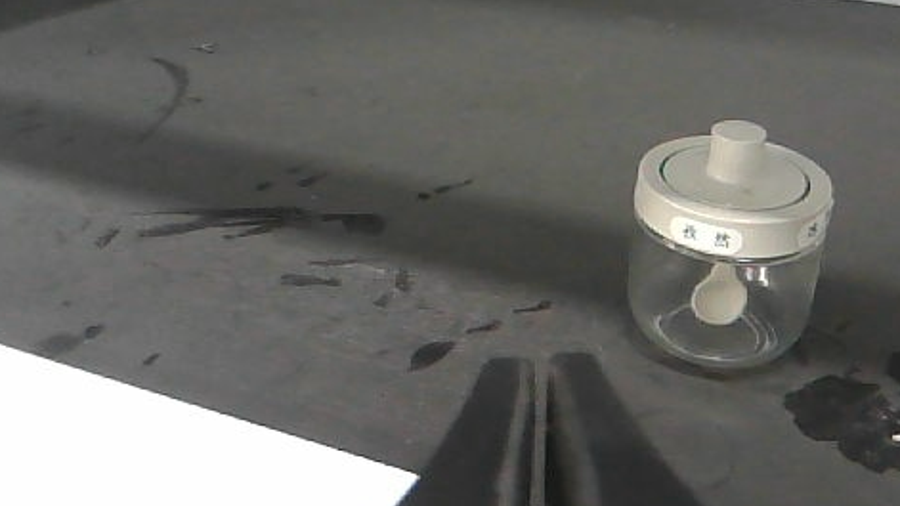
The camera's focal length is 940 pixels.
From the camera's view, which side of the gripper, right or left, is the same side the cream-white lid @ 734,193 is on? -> right
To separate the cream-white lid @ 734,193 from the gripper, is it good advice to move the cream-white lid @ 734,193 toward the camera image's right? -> yes
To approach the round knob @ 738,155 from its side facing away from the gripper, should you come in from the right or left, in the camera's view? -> right
